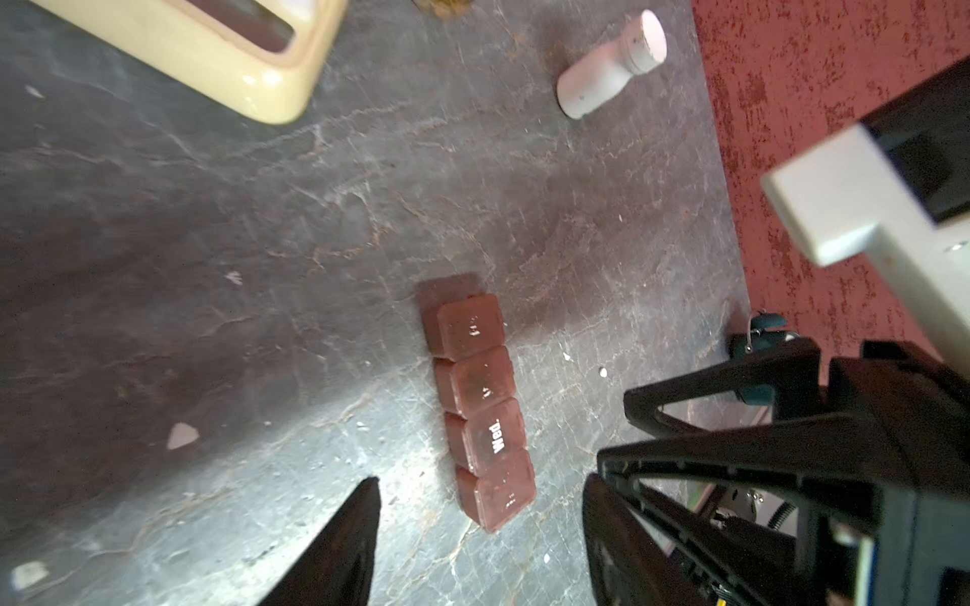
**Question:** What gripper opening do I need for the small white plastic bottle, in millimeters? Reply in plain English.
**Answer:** Maybe 32 millimetres.

